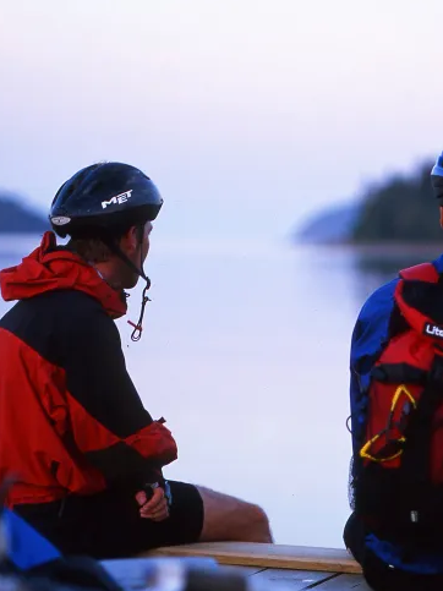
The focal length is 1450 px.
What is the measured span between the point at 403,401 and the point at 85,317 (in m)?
1.05

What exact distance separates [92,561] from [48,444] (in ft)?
5.53

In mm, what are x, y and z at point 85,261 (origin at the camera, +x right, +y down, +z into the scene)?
(-434, -108, 4619)

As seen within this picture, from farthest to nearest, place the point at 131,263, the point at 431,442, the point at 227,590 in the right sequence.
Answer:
the point at 131,263
the point at 431,442
the point at 227,590

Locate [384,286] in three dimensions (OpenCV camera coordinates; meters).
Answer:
(0.48, -0.03, 4.22)

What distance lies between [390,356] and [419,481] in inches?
13.8

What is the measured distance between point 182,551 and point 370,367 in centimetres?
128

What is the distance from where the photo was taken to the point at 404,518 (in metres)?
3.99

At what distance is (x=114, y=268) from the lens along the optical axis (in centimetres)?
467

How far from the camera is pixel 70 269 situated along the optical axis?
4.47 metres

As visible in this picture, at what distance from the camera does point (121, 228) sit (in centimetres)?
463

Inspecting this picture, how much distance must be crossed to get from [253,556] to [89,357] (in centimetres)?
107

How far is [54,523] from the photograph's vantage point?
451 centimetres

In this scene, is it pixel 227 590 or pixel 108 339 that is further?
pixel 108 339

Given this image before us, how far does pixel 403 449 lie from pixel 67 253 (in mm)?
1256

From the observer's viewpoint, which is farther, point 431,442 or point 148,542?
point 148,542

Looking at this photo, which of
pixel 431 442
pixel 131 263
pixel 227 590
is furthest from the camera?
pixel 131 263

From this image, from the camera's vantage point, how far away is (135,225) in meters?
4.67

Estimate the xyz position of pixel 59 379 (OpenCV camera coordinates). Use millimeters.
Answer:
(-491, 256, 4380)

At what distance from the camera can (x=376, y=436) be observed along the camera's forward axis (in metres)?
3.97

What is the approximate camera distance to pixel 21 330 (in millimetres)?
4378

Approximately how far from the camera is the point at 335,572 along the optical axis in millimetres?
4782
